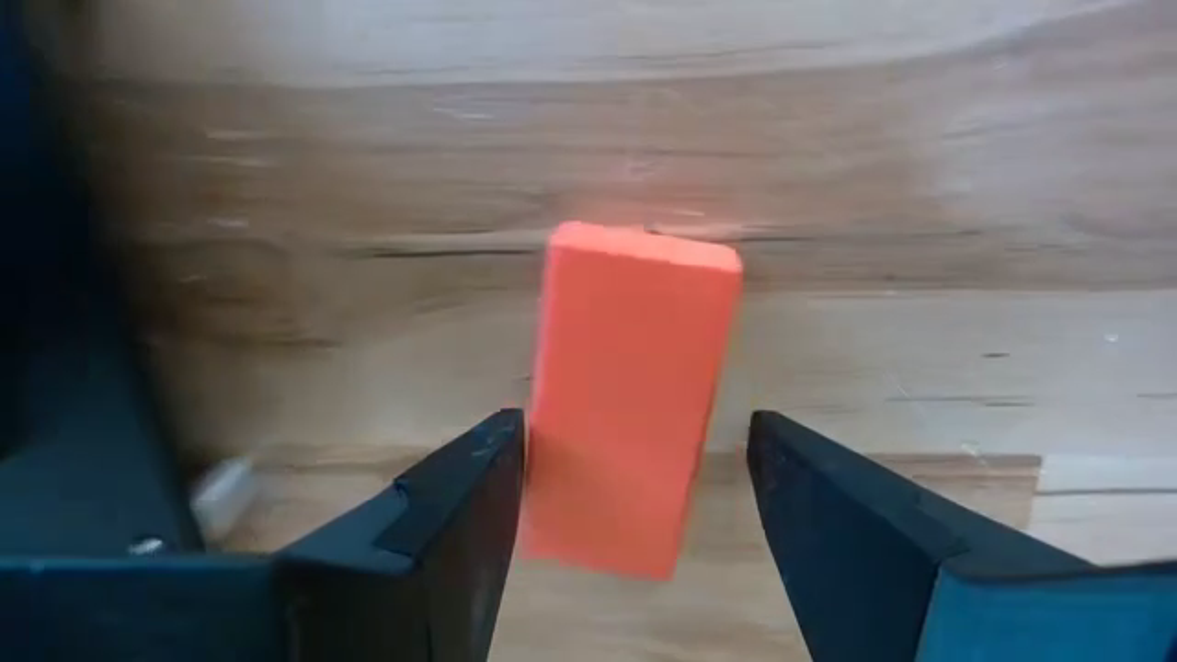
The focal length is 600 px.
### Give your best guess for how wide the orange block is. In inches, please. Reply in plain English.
The orange block: about 1.2 inches.

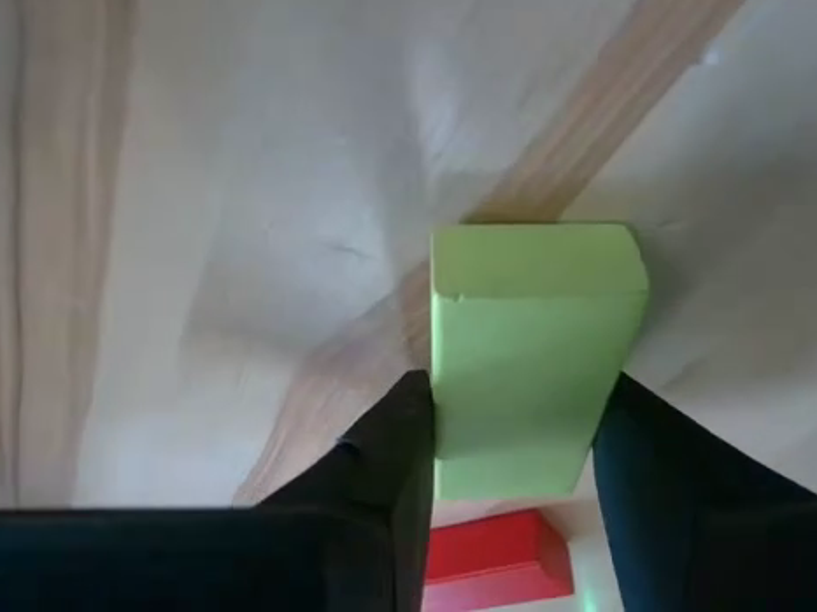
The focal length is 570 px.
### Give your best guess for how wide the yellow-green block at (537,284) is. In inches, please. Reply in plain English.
The yellow-green block at (537,284): about 1.1 inches.

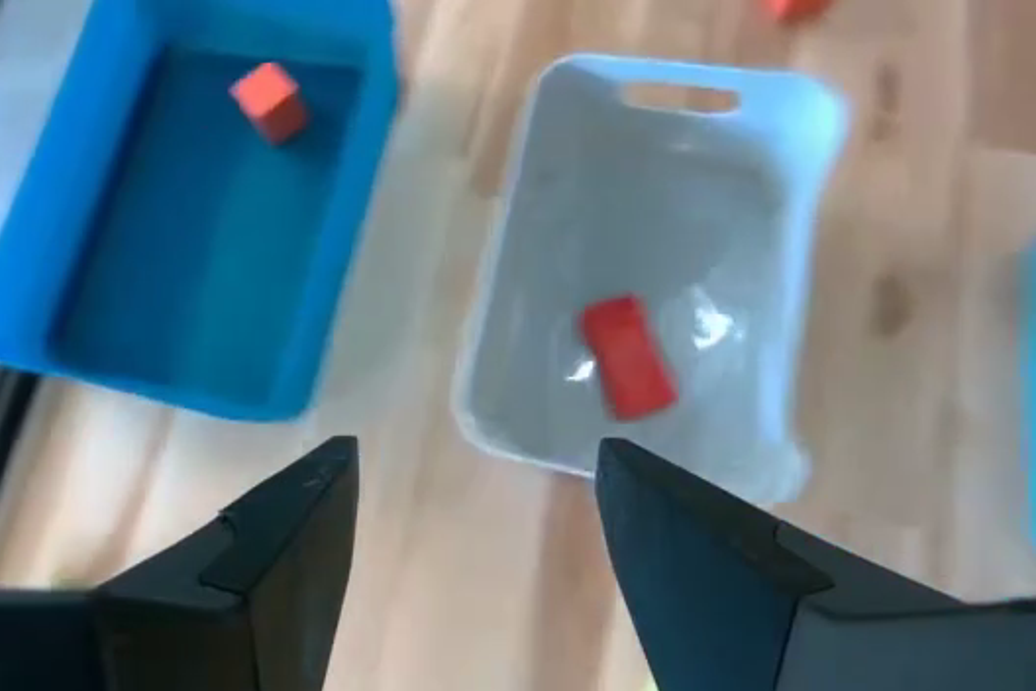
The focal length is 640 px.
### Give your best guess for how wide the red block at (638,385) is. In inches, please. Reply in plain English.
The red block at (638,385): about 1.3 inches.

